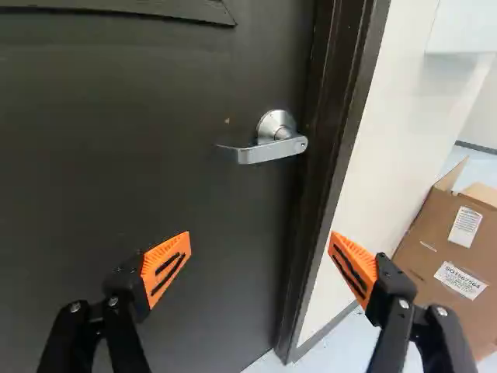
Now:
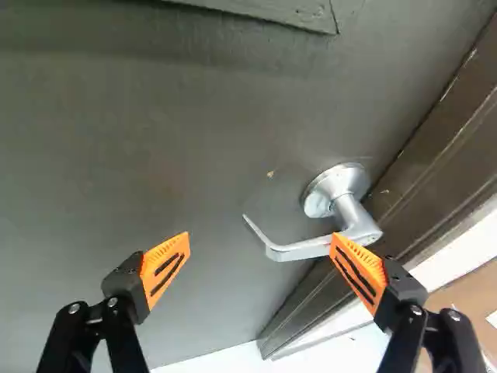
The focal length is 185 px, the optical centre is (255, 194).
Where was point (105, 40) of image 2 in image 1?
[122, 38]
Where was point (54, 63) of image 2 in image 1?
[94, 51]
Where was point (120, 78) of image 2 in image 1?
[130, 58]
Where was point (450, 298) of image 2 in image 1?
[416, 238]
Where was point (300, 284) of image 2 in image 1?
[286, 244]
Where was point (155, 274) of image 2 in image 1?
on the gripper
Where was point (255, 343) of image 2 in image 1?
[272, 352]
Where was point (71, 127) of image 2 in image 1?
[100, 91]
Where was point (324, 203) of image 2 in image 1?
[270, 139]
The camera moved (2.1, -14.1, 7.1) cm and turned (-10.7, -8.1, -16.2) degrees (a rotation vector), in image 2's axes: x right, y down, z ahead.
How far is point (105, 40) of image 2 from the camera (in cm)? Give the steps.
Match in image 1: (122, 38)
Lens distortion: too large to triangulate
Depth by eye: about 9.3 cm
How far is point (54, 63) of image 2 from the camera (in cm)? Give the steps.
Match in image 1: (94, 51)
Lens distortion: too large to triangulate
Depth by eye: about 9.4 cm
